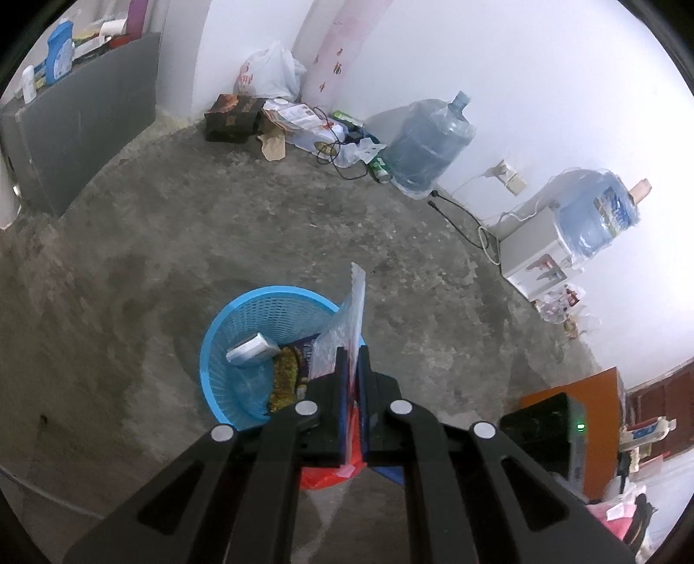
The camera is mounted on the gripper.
(1) Is the spot at (520, 318) less than 2 m out from the lens?
1. Yes
2. No
Solution: 1
(2) How far from the camera would you say the spot at (279, 194) is?
1. 1.473 m
2. 2.928 m
3. 0.741 m
4. 5.822 m
Solution: 3
(3) Need depth of the spot at (539, 221) from the camera.
1. 3.563 m
2. 0.495 m
3. 1.845 m
4. 0.955 m
Solution: 4
(4) hey which is further back, the spot at (358, 146) or the spot at (573, 296)
1. the spot at (573, 296)
2. the spot at (358, 146)
Solution: 1
(5) I'm wondering how far the spot at (520, 318) is from the spot at (539, 221).
1. 0.310 m
2. 0.211 m
3. 0.455 m
4. 0.668 m
Solution: 3
(6) Give the depth of the spot at (328, 119) relative to the camera.
1. 0.879 m
2. 1.601 m
3. 0.265 m
4. 0.483 m
Solution: 1
(7) What's the distance to the spot at (493, 109) from the camera position?
1. 0.440 m
2. 0.757 m
Solution: 2
